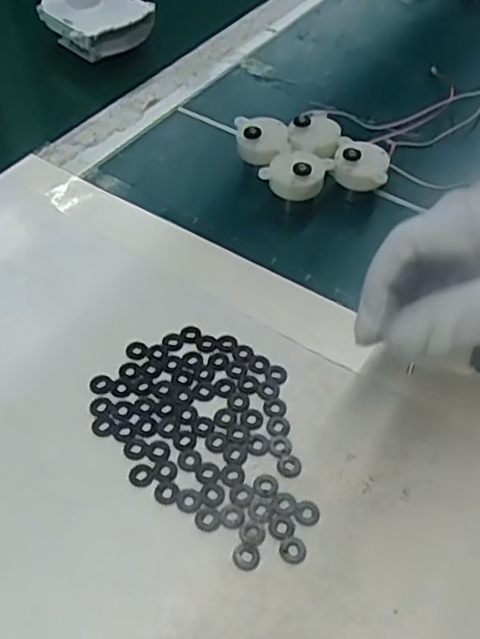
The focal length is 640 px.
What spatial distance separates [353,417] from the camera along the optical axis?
0.297 meters

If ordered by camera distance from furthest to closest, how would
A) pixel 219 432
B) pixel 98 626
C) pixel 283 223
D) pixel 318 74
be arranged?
1. pixel 318 74
2. pixel 283 223
3. pixel 219 432
4. pixel 98 626

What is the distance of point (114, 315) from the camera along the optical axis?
333 millimetres

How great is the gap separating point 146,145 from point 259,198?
3.53 inches

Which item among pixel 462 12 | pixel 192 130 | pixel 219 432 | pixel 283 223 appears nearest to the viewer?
pixel 219 432

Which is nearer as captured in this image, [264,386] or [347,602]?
[347,602]

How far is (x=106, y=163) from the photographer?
41.4 cm

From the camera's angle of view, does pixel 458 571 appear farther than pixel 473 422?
No

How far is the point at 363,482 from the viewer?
0.275 meters

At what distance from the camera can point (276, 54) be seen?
500mm

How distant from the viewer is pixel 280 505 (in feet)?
0.877

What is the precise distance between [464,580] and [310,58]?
0.400 metres

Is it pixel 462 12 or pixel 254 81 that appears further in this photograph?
pixel 462 12

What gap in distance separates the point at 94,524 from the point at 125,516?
1.3 cm

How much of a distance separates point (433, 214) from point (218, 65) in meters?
0.284

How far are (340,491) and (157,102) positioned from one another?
311 mm

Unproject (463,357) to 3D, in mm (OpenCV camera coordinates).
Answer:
(89, 15, 254)

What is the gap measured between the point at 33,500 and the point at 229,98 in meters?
0.311

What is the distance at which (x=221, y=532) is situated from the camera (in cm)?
26.0

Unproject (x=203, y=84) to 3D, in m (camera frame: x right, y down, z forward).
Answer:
(-0.027, -0.170, 0.467)

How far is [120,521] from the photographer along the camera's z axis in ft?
0.862

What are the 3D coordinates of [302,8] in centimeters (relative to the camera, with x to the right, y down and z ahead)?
(5.2, -26.2, 54.7)

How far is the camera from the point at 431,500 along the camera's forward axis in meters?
0.269
